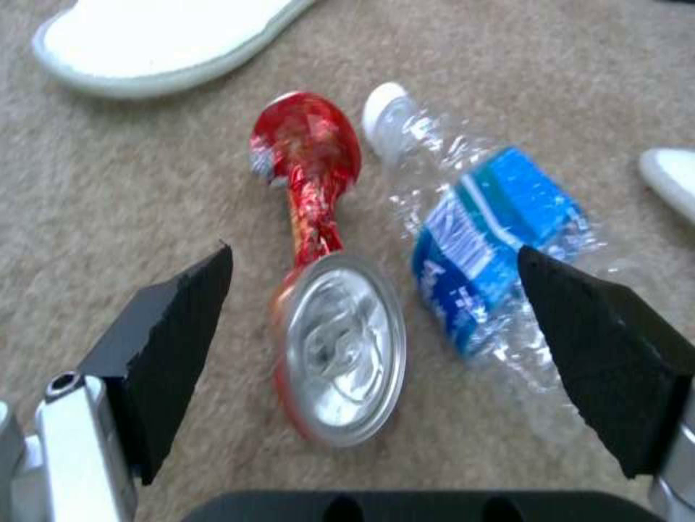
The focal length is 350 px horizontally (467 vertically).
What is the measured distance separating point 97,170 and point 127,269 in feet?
0.20

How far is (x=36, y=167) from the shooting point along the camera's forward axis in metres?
0.19

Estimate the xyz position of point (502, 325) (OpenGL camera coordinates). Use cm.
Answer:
(7.1, -2.2, -15.9)

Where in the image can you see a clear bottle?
[486,238]

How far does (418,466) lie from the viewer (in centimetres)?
14.4

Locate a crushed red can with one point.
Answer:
(325, 304)

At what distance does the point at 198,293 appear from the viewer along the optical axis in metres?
0.10

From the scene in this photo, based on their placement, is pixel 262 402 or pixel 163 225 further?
pixel 163 225

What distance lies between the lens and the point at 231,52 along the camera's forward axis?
9.59 inches

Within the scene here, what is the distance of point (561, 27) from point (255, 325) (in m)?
0.39

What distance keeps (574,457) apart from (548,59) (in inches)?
11.05

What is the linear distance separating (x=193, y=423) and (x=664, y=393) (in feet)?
0.49

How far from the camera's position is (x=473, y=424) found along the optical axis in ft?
0.51

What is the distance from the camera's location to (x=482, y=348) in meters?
0.16

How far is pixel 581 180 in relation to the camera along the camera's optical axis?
9.60 inches

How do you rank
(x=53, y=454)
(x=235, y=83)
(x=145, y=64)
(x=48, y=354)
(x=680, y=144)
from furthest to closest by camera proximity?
(x=680, y=144) → (x=235, y=83) → (x=145, y=64) → (x=48, y=354) → (x=53, y=454)

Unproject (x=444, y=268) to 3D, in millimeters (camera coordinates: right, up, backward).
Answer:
(43, -2, -156)

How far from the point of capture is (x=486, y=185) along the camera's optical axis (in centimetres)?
16.2

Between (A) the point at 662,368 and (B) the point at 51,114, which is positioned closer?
(A) the point at 662,368
